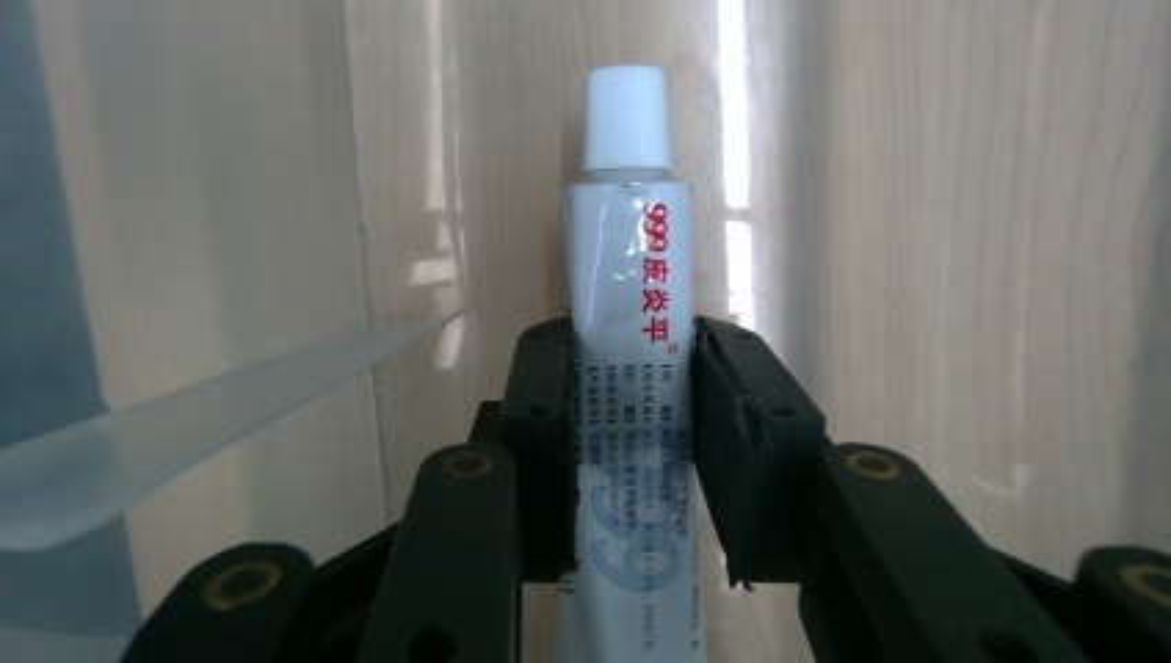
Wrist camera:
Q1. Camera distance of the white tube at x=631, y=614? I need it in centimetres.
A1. 9.1

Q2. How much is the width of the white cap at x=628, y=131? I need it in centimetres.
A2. 1.2

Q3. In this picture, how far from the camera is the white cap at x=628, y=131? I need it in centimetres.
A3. 8.5

